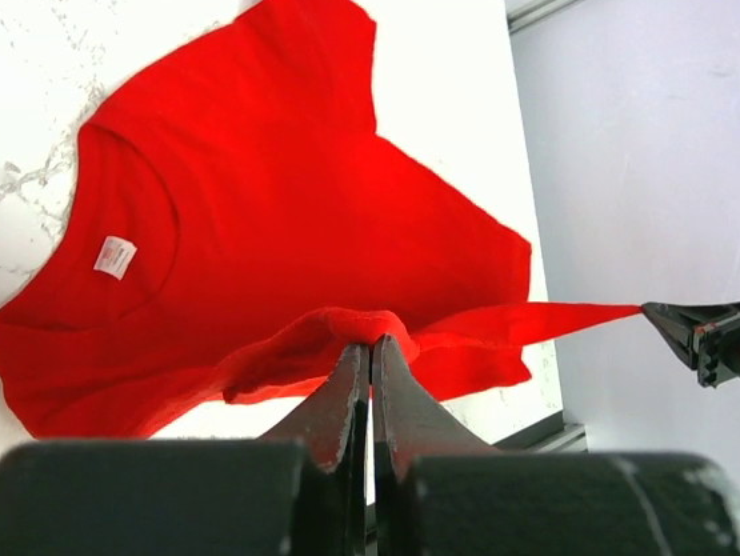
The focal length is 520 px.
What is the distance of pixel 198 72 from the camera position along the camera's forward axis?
441 millimetres

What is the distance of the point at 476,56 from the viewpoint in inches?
31.29

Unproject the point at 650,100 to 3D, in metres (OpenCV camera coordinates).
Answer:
(0.438, -0.277, 0.806)

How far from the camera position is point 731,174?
0.73 metres

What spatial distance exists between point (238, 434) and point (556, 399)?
57.9cm

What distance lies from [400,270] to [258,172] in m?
0.20

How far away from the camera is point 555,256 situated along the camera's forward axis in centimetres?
90.9

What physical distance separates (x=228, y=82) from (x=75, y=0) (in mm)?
124

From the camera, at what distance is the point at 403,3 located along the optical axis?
0.68 meters

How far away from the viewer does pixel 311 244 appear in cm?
50.4

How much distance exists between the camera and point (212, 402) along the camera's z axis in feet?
1.35

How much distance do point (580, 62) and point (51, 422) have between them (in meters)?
0.91

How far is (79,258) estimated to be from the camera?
1.157 feet

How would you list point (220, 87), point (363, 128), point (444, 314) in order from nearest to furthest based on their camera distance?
point (220, 87) < point (363, 128) < point (444, 314)

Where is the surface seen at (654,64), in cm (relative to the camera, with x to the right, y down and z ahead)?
(44.1, -33.2, 80.1)

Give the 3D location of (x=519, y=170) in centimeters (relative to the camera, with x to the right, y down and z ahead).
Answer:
(24.3, -17.5, 84.6)

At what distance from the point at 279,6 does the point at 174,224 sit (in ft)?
0.85

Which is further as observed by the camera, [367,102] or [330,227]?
[367,102]

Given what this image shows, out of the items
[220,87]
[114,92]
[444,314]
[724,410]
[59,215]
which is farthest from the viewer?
[724,410]

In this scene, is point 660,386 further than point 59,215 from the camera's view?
Yes

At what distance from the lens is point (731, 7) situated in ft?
2.40

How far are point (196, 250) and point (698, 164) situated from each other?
28.65 inches

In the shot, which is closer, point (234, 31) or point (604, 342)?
point (234, 31)
